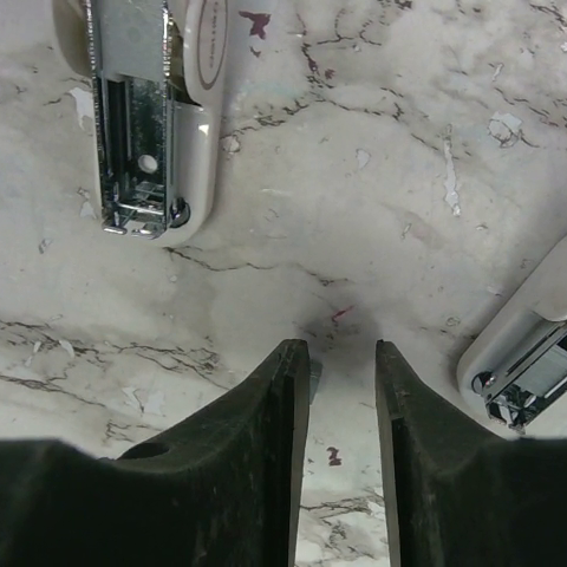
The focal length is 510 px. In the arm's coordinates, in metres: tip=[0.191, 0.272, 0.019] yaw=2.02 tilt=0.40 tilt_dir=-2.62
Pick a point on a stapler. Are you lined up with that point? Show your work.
Stapler: pixel (144, 46)
Spot straight below the gripper: (342, 338)
Gap right in the image ≈ -0.035 m
Gap up in the image ≈ 0.081 m
Image right, in the arm's axes = (cos(yaw), sin(yaw)) = (cos(2.02), sin(2.02)) = (-0.434, 0.901)
Image up, in the arm's axes = (-sin(yaw), cos(yaw)) = (-0.901, -0.434)
Move = gap right × image right + gap up × image up = -0.035 × (-0.434, 0.901) + 0.081 × (-0.901, -0.434) = (-0.058, -0.067) m
Target = tip + move = (0.191, 0.272) + (-0.058, -0.067) = (0.133, 0.205) m
Length of the move = √((-0.058)² + (-0.067)²) = 0.089 m
Lined up (within 0.02 m)? 0.089 ≥ 0.02, so no
